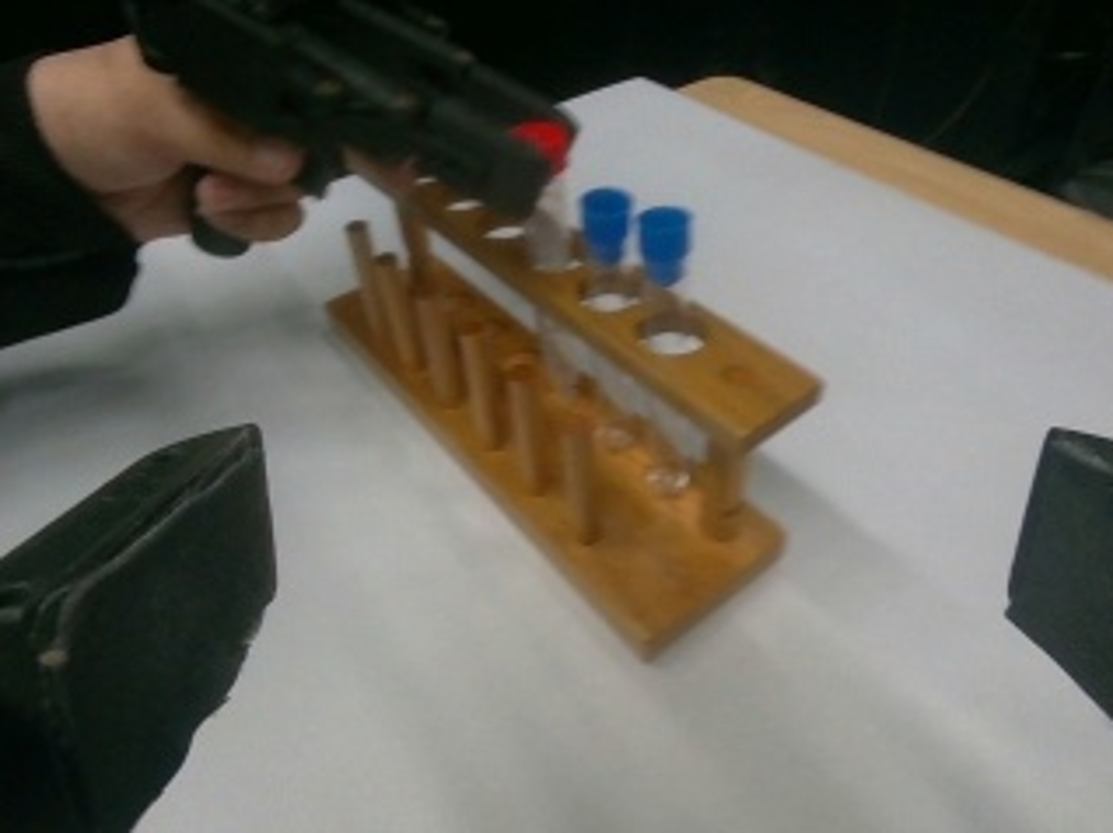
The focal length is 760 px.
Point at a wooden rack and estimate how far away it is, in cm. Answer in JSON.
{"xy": [659, 554], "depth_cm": 26.3}
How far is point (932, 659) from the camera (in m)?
0.246
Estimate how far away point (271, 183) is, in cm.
26.0
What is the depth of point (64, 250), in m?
0.301
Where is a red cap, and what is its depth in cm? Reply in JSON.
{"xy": [540, 131], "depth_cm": 24.4}
